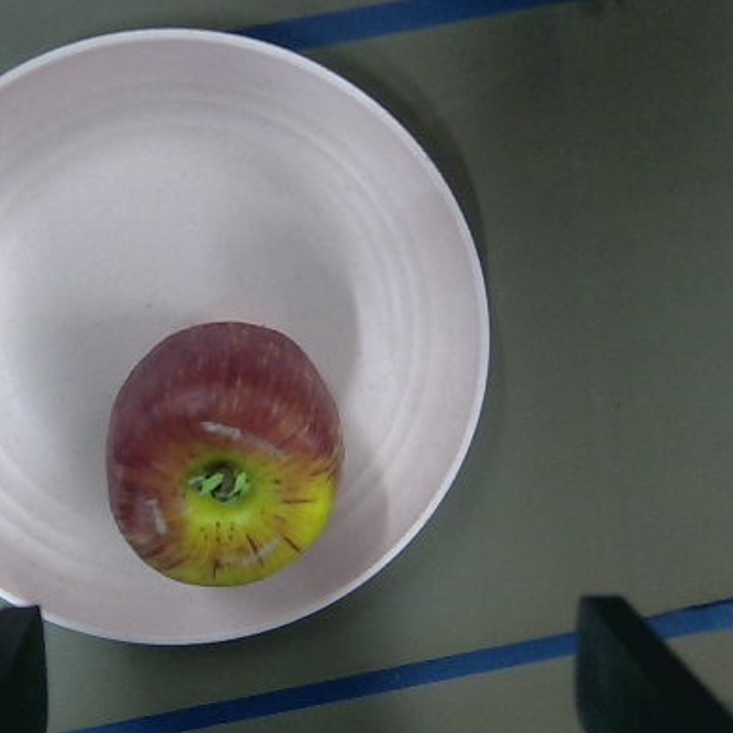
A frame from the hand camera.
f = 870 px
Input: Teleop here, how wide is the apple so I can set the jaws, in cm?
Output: 6.5
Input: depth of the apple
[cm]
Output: 23.1
